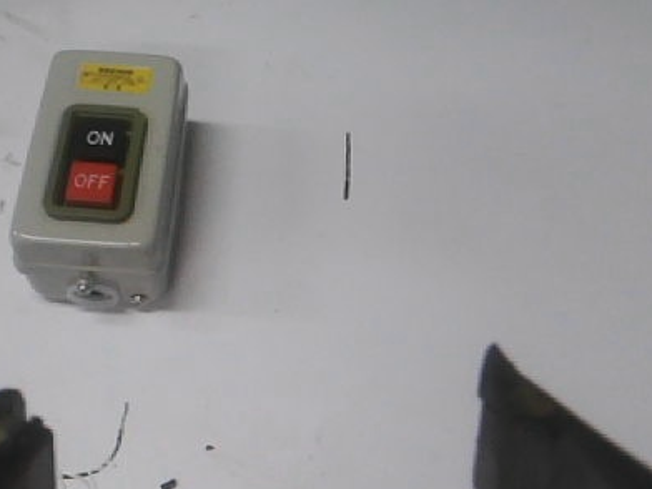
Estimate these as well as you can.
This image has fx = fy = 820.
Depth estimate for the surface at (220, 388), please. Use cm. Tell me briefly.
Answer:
32.1 centimeters.
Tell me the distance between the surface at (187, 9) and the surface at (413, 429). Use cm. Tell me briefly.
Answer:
Close to 24.0 centimeters.
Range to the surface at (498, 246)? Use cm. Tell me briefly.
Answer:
Maybe 36.6 centimeters.
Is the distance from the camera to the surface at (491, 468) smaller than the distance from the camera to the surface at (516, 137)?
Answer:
yep
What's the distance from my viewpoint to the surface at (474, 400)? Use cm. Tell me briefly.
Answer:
33.0 centimeters, roughly.
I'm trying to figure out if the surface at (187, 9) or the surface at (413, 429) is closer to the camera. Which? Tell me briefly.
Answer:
The surface at (413, 429) is nearer the lens.
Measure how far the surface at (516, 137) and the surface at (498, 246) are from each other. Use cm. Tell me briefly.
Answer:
They're about 6.2 centimeters apart.
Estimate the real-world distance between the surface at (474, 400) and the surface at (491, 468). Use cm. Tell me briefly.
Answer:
Somewhere around 22.3 centimeters.
